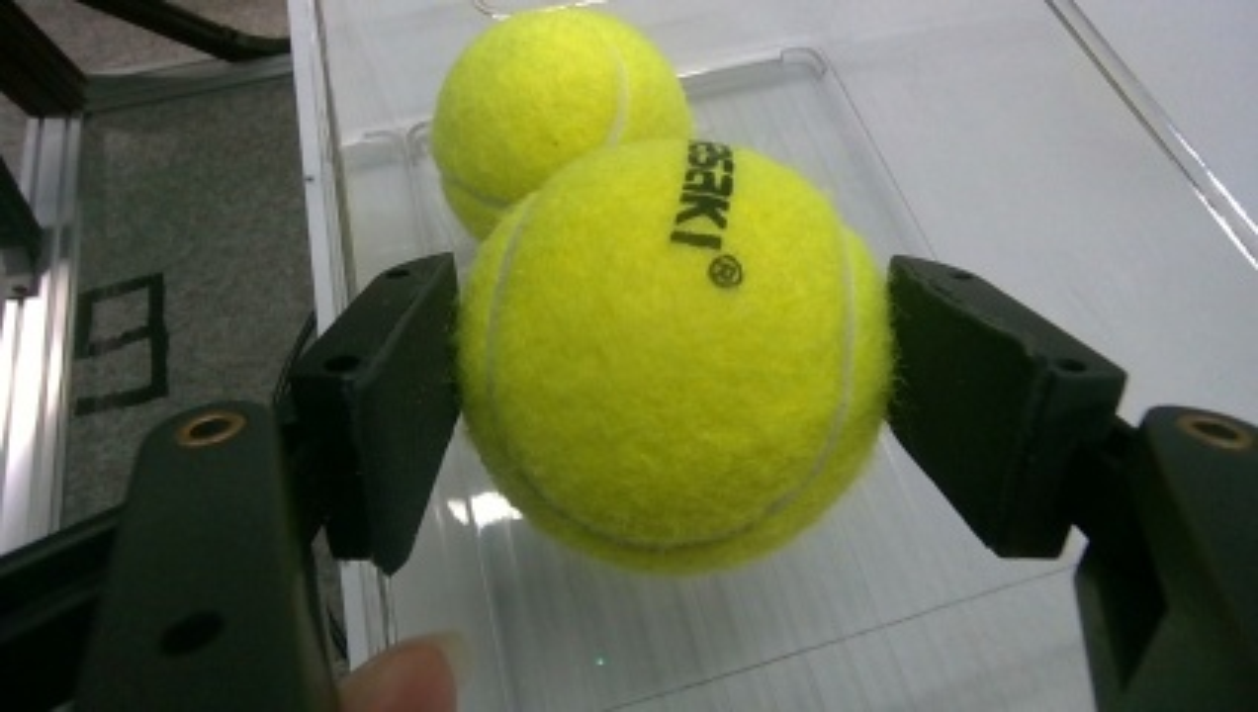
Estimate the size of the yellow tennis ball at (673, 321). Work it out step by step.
True size ~ 6.4 cm
Edge pixels: (673, 140), (673, 571)
Size in the image = 571 - 140 = 431 px
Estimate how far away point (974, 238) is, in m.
0.201
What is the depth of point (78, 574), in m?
0.067
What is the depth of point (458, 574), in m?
0.160
